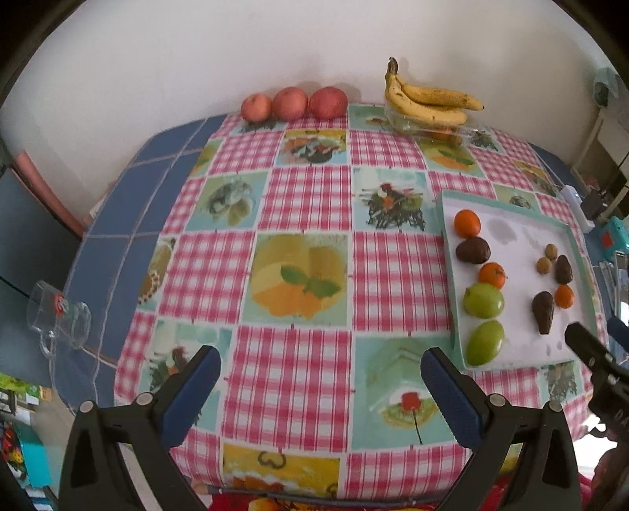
Q: Work out how far pixel (336, 172) is from the camera's viewpoint. (in cm) Just the number.
A: 33.8
Q: So how far away from us is pixel (240, 282) in this picture in cm? Just the number.
A: 27.4
Q: How far back from the lens is pixel (169, 130) in cm? Just the number.
A: 49.5
Q: How far does the camera sit from pixel (204, 316) in cm? Just the number.
A: 25.7
